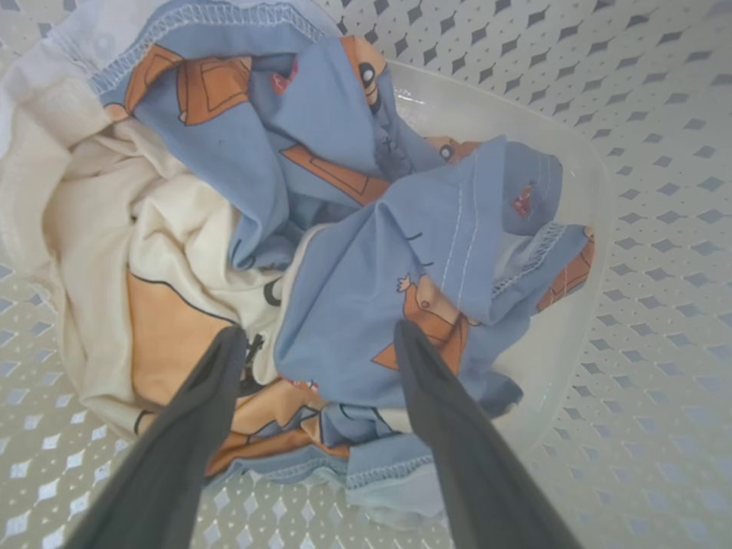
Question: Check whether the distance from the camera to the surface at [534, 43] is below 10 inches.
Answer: Yes.

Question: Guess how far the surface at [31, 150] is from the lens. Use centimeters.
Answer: 10.2 centimeters.

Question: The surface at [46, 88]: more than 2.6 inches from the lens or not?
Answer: Yes.

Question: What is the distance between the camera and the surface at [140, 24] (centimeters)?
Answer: 10.9 centimeters.

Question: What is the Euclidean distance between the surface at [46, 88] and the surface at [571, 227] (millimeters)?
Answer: 188 millimeters.

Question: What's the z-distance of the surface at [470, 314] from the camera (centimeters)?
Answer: 13.3 centimeters.

